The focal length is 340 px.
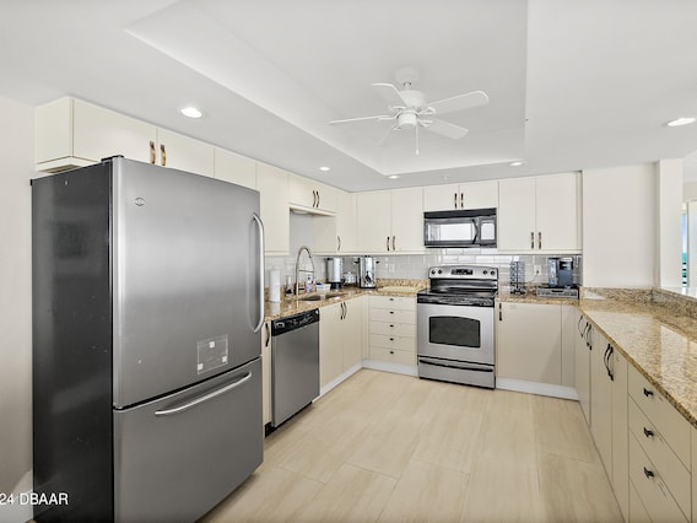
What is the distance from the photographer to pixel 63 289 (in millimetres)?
1660

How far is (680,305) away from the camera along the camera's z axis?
7.52 feet

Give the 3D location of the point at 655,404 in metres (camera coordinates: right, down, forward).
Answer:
(1.08, 0.50, 1.14)

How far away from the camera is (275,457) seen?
7.52 ft

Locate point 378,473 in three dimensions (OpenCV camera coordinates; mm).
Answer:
(191, 1317, 2097)

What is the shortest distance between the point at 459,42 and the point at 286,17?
2.65 feet

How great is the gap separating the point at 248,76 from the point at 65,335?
5.11 feet

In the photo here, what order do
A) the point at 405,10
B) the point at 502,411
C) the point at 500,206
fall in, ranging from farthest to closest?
1. the point at 500,206
2. the point at 502,411
3. the point at 405,10

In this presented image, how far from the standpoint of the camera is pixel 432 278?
4.16 metres

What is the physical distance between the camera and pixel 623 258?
312 centimetres

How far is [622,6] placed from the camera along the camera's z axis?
3.46 feet

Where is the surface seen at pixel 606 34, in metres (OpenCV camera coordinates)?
(0.94, -0.82, 1.19)

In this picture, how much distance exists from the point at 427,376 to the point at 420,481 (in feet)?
5.42

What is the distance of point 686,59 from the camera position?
1.32 meters

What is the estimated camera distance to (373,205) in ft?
14.3

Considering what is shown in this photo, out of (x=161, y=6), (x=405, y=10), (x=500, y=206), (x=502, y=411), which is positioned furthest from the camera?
(x=500, y=206)

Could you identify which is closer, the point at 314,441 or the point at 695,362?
the point at 695,362

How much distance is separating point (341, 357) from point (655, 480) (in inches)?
104

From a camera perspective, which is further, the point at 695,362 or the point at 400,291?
the point at 400,291

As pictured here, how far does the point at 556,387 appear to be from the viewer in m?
3.12

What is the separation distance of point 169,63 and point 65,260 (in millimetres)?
1034

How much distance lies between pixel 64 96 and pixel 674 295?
4038 millimetres

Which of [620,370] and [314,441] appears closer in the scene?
[620,370]
